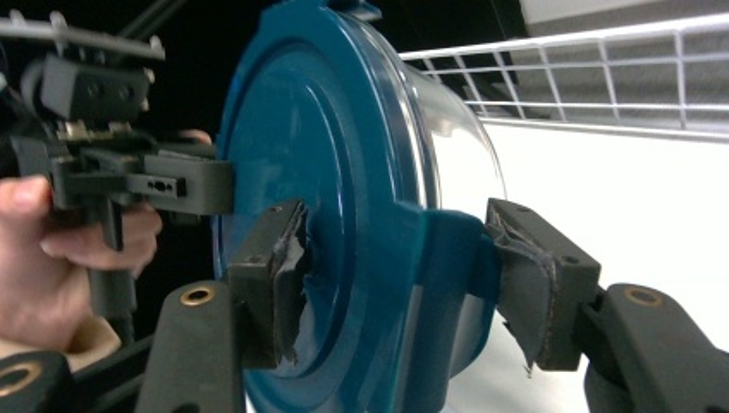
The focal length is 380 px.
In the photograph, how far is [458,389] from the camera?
0.33 metres

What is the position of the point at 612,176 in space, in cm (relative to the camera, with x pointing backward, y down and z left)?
(-36.8, -2.9, -24.7)

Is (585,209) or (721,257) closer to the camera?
(721,257)

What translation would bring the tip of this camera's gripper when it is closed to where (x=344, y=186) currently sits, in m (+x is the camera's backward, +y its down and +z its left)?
(0.025, -0.011, 0.013)

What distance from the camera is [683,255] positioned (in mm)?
294

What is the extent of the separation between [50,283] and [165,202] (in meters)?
0.10

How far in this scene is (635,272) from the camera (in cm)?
30.6

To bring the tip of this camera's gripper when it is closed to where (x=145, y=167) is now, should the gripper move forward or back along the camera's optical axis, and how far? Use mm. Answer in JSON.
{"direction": "forward", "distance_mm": 50}

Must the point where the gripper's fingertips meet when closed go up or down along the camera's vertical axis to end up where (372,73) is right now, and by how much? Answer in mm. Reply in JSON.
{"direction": "up", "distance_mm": 36}

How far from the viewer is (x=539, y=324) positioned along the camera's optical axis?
7.0 cm

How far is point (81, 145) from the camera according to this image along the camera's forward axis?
180 millimetres

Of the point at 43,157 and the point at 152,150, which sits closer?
the point at 43,157

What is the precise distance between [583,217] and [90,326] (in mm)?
411

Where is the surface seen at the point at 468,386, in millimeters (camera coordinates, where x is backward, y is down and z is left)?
(-327, 158, -92)

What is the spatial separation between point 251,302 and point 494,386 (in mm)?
313

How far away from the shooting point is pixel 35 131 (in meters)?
0.18

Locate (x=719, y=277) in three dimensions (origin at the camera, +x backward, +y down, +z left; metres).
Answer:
(-0.273, 0.053, -0.261)

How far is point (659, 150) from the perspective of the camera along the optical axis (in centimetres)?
35.7

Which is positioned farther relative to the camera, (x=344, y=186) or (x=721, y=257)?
(x=721, y=257)

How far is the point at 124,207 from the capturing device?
185mm

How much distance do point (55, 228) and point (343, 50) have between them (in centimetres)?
17.6

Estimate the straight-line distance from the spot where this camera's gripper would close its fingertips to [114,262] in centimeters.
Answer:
16.3

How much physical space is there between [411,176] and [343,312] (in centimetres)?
3.8

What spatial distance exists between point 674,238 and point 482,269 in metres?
0.32

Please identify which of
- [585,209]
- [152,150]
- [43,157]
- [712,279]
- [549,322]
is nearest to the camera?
[549,322]

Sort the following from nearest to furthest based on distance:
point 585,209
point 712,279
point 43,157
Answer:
point 43,157, point 712,279, point 585,209

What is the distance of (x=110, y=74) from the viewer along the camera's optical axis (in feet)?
0.62
